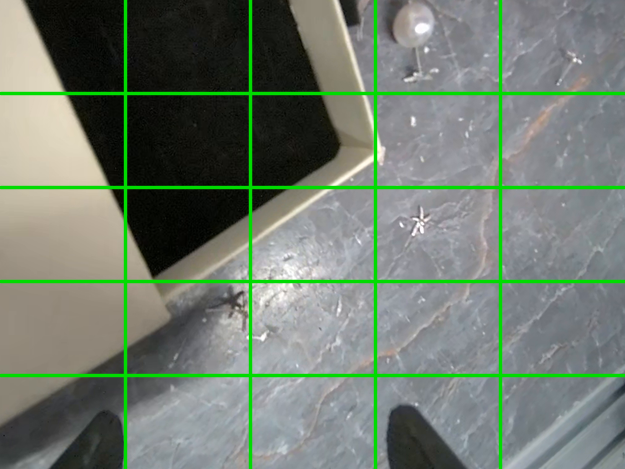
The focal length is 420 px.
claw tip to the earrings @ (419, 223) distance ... 10.5cm
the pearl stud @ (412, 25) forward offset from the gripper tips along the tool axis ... 9.1cm
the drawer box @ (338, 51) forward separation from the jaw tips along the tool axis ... 5.8cm
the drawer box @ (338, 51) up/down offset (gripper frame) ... up 7.0cm
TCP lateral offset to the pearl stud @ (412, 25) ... right 5.5cm
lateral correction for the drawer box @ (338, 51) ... right
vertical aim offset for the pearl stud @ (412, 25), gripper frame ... up 7.4cm
